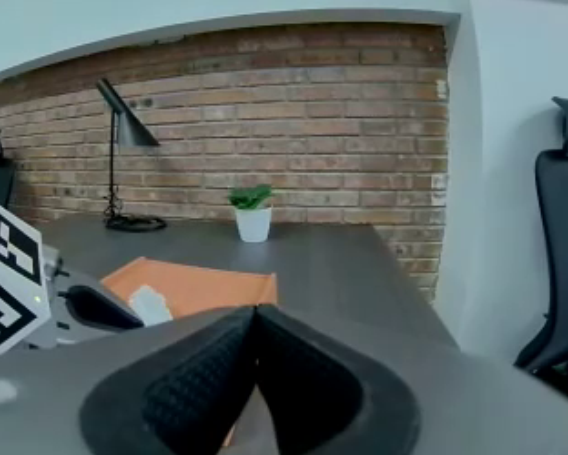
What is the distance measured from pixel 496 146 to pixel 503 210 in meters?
0.184

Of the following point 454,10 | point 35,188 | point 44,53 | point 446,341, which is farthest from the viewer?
point 35,188

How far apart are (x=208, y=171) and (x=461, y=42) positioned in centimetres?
95.9

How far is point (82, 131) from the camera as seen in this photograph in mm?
959

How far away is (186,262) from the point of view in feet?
2.161

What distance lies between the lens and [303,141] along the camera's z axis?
0.898 metres

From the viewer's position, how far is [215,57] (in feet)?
2.723

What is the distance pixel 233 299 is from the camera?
39.9 centimetres

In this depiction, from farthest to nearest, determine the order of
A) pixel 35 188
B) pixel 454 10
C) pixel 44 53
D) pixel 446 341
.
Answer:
pixel 35 188 > pixel 44 53 > pixel 454 10 > pixel 446 341

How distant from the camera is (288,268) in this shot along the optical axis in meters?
0.645

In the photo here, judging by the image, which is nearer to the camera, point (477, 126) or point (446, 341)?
point (446, 341)

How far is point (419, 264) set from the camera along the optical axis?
998 millimetres

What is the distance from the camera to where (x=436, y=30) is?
75.1 centimetres

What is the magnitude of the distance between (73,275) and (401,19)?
3.377 feet

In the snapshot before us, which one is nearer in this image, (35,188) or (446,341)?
(446,341)

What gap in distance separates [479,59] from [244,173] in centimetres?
82.3

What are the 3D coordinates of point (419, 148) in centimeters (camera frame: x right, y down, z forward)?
(47.0, -25.4, 87.9)

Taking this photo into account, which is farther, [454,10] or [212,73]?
[212,73]

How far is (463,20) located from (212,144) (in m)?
0.931

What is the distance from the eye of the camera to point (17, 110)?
95.7 cm

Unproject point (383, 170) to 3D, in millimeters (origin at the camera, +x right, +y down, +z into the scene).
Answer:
(341, -186, 909)

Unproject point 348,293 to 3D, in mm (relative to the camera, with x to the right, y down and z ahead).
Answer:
(124, 129, 539)

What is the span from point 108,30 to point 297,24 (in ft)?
2.273
